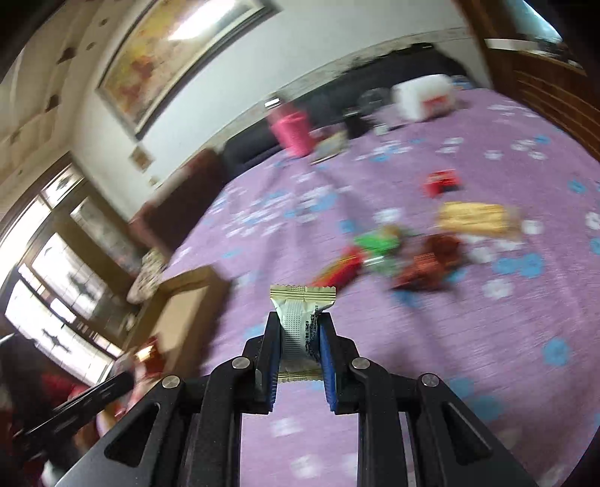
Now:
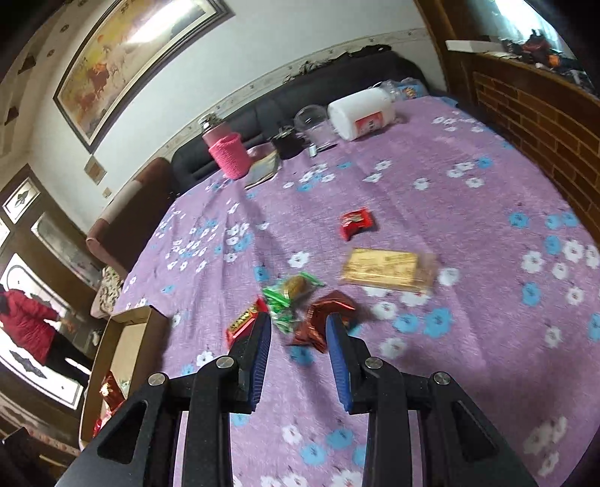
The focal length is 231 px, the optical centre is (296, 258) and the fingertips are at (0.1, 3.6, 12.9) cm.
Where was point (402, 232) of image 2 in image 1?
[483, 191]
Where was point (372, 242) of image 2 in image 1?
[458, 198]
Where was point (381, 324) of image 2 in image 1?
[481, 267]
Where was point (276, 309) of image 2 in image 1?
[373, 256]
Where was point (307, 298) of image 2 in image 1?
[403, 246]
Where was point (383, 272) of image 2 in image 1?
[477, 220]
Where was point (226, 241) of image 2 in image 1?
[299, 205]
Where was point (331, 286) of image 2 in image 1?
[427, 234]
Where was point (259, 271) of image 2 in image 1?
[345, 226]
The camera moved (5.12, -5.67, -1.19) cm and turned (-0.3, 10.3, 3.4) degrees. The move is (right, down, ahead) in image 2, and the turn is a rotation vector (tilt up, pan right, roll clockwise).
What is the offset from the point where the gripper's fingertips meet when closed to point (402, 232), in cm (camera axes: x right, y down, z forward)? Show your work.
Same point in image 1: (483, 191)
Lens distortion: too large to triangulate
Depth by eye ≈ 22.4 cm
Right of the camera ≈ 11.1 cm
Down from the camera ≈ -2.8 cm
Offset = (right, down, depth) − fingertips = (11.1, -2.8, 22.4) − (0.1, 3.6, 12.9) = (11.0, -6.4, 9.5) cm
Between the fingers? no
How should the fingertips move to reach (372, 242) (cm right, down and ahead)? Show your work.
Same point in image 1: (458, 198)
Lens distortion: too large to triangulate
Depth by eye ≈ 23.6 cm
Right of the camera ≈ 8.1 cm
Down from the camera ≈ -1.7 cm
Offset = (right, down, depth) − fingertips = (8.1, -1.7, 23.6) − (0.1, 3.6, 12.9) = (8.0, -5.3, 10.7) cm
Between the fingers? no
